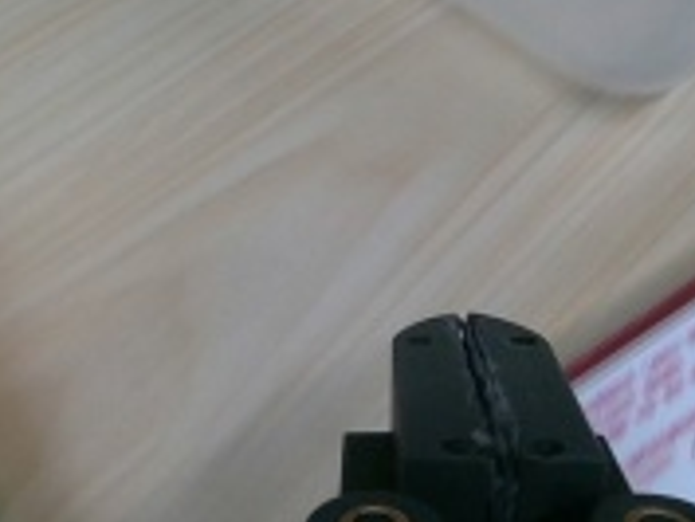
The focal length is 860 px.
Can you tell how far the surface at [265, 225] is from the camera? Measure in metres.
0.181 metres

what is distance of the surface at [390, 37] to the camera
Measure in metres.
0.206 metres

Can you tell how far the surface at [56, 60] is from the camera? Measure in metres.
0.202 metres

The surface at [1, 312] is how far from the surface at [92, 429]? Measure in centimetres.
3.2 centimetres

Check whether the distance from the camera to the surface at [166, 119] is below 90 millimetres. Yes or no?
no

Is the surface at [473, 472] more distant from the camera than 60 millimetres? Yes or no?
yes

